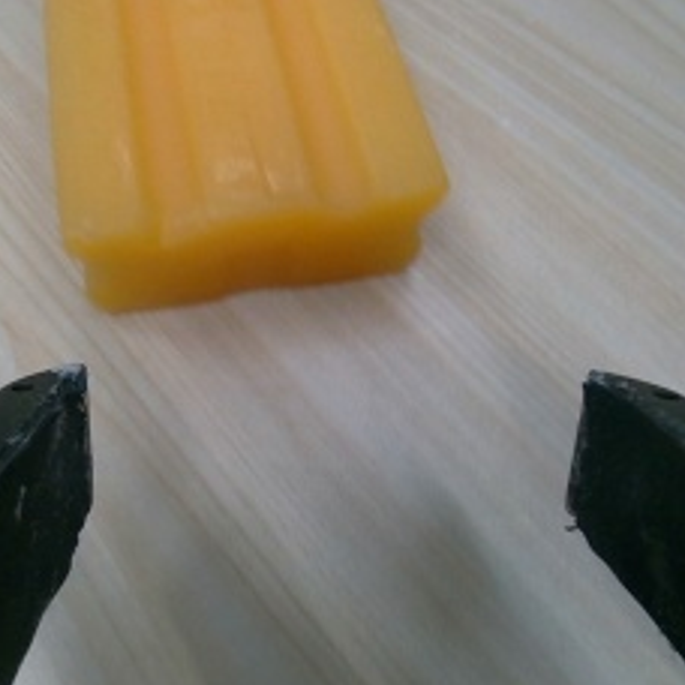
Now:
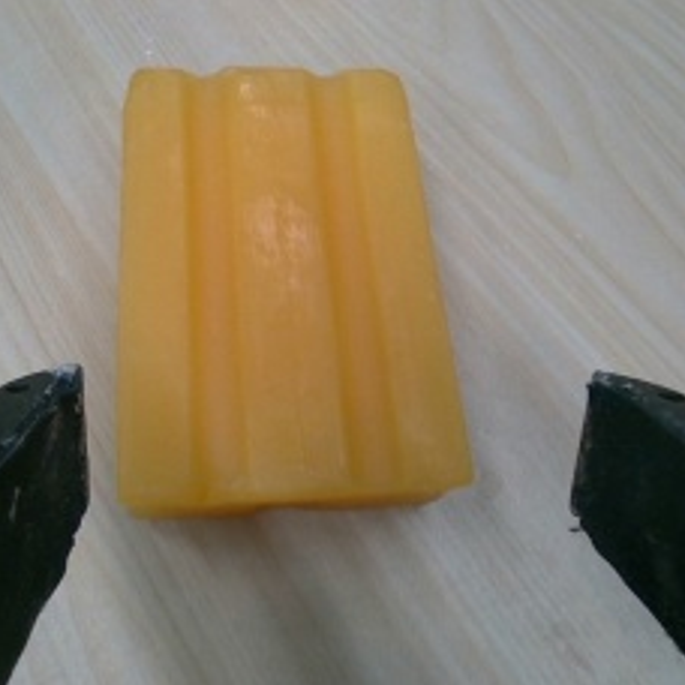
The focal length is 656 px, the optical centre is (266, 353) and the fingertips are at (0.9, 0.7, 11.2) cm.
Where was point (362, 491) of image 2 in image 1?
[329, 211]
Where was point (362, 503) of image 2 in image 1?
[335, 248]
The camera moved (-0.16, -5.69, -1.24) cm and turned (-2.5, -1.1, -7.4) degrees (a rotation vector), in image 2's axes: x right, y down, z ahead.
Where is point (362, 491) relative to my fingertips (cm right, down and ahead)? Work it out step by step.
Match in image 1: (329, 211)
Lens distortion: small
With the camera's turn undone = (329, 211) rotated by (2.5, 1.1, 7.4) degrees = (362, 191)
Parallax in y = 191 − 491 = -300 px
Pixels from centre = 191 − 353 = -162 px
Depth = (focal length × move down − pixels from centre × move ahead) / parallax = (656 × (-5.69) − (-162) × (-1.24)) / (-300) = (-3732.64 − 200.88) / (-300) = -3933.52 / (-300) = 13.1 cm
Right of the camera = (x − centre x) × depth / focal length = (362 − 266) × 13.1 / 656 = 1.9 cm
Down from the camera = (y − centre y) × depth / focal length = (491 − 353) × 13.1 / 656 = 2.8 cm
Offset = (right, down, depth) − fingertips = (1.9, 2.8, 13.1) − (0.9, 0.7, 11.2) = (1.0, 2.1, 1.9) cm
If I closed now, would that point be between the fingertips? no
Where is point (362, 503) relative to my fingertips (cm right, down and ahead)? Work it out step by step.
Match in image 1: (335, 248)
Lens distortion: small
With the camera's turn undone = (335, 248) rotated by (2.5, 1.1, 7.4) degrees = (363, 229)
Parallax in y = 229 − 503 = -274 px
Pixels from centre = 229 − 353 = -124 px
Depth = (focal length × move down − pixels from centre × move ahead) / parallax = (656 × (-5.69) − (-124) × (-1.24)) / (-274) = (-3732.64 − 153.76) / (-274) = -3886.4 / (-274) = 14.2 cm
Right of the camera = (x − centre x) × depth / focal length = (362 − 266) × 14.2 / 656 = 2.1 cm
Down from the camera = (y − centre y) × depth / focal length = (503 − 353) × 14.2 / 656 = 3.2 cm
Offset = (right, down, depth) − fingertips = (2.1, 3.2, 14.2) − (0.9, 0.7, 11.2) = (1.2, 2.5, 3.0) cm
If I closed now, would that point be between the fingertips? no
